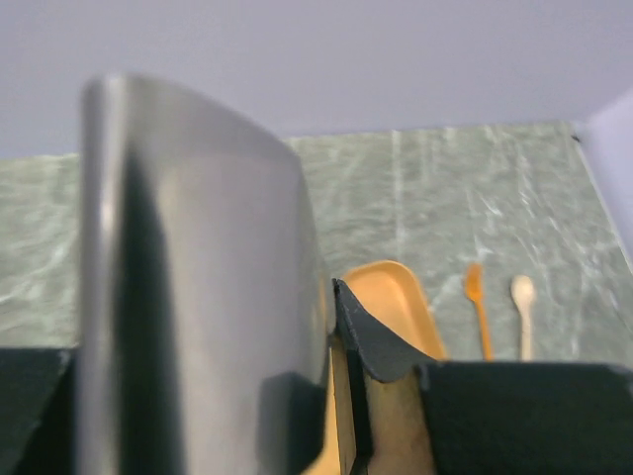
| the point at column 436, row 161 camera depth | 55.5 centimetres. |
| range to the point at column 567, row 71 | 51.5 centimetres. |
| distance camera to the point at column 556, row 44 | 45.6 centimetres. |
| the point at column 476, row 277 depth | 50.7 centimetres. |
| the point at column 476, row 277–the point at column 436, row 161 distance | 17.2 centimetres. |
